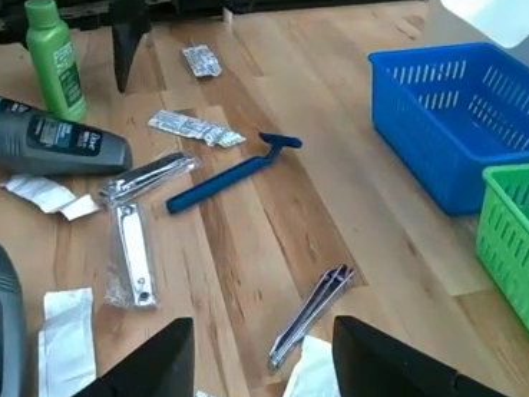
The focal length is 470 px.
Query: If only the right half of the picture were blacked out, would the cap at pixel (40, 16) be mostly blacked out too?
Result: No.
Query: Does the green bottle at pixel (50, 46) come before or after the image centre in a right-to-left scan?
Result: After.
